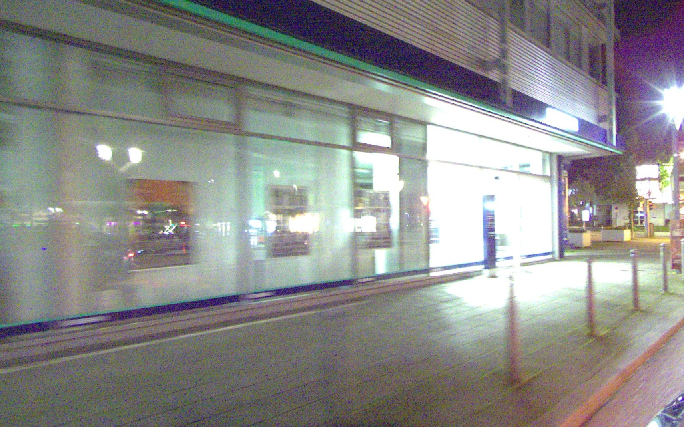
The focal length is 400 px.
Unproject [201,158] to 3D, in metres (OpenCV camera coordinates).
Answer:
(-2.13, -0.81, 6.10)

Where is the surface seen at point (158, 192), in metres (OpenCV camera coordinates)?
(-2.53, -0.27, 5.55)

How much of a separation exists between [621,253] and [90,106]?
17109 mm

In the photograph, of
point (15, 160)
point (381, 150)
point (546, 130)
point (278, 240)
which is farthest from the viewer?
point (546, 130)

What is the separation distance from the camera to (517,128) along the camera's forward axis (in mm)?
9697

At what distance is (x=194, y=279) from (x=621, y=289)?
7.66 m

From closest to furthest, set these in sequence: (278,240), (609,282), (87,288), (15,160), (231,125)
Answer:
(15,160) → (87,288) → (231,125) → (278,240) → (609,282)

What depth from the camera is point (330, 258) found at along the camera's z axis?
767 centimetres

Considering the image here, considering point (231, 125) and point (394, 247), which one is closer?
point (231, 125)

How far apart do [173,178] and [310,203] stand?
2.39 m

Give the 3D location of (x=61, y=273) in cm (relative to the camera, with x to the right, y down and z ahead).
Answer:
(-312, 65, 450)

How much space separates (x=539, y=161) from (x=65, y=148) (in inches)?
520

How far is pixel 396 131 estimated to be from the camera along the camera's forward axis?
26.2 feet

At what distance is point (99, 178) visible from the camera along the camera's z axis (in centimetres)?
491

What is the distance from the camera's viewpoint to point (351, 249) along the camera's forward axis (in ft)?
25.1

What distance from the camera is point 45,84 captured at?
4.52m

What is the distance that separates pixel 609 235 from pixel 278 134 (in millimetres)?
23963

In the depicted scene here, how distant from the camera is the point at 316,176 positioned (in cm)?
747

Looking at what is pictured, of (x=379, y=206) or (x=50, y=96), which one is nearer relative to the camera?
(x=50, y=96)

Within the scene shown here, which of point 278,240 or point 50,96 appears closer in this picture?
point 50,96

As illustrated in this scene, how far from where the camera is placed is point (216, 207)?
6.23m

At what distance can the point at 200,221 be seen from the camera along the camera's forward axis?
6099 mm

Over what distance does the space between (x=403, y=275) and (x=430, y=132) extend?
10.1ft
